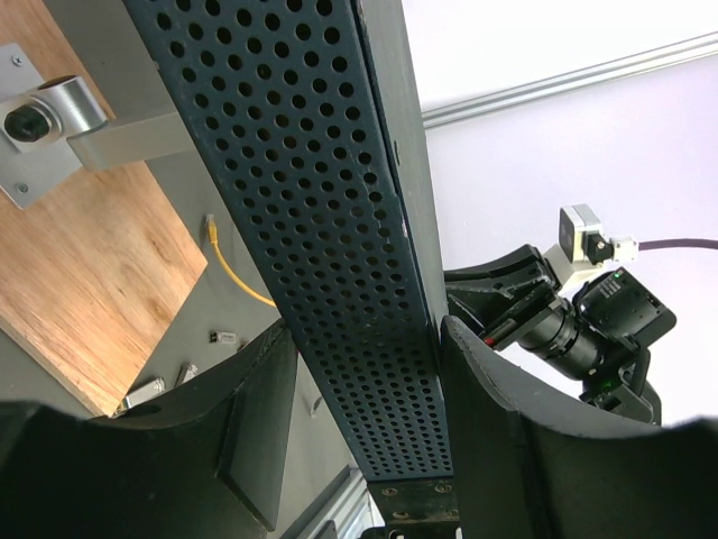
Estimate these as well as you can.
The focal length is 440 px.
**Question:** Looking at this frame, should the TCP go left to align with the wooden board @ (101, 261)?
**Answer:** Yes

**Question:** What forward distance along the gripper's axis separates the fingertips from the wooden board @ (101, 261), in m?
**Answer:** I'd say 0.174 meters.

